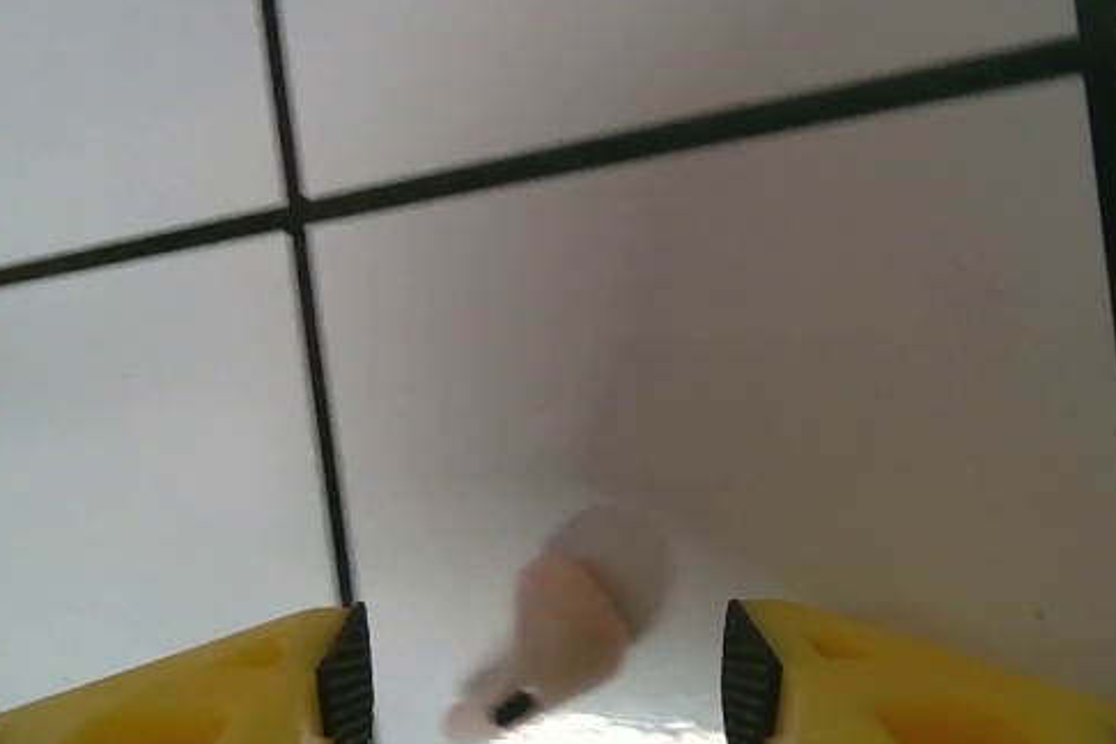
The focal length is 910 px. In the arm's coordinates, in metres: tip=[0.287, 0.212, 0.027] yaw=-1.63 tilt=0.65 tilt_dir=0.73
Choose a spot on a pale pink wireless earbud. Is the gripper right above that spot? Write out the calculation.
Pale pink wireless earbud: at (561, 641)
Spot straight below the gripper: (624, 593)
Offset right in the picture ≈ -0.009 m
Offset up in the picture ≈ -0.008 m
Picture right, in the arm's axes = (cos(yaw), sin(yaw)) = (cos(-1.63), sin(-1.63)) = (-0.059, -0.998)
Picture up, in the arm's axes = (-sin(yaw), cos(yaw)) = (0.998, -0.059)
Move = offset right * picture right + offset up * picture up = -0.009 * (-0.059, -0.998) + (-0.008) * (0.998, -0.059) = (-0.007, 0.009) m
Goal = tip + move = (0.287, 0.212) + (-0.007, 0.009) = (0.280, 0.221) m
Distance to move = sqrt((-0.007)^2 + 0.009^2) = 0.011 m
Lined up (within 0.02 m)? 0.011 < 0.02, so yes
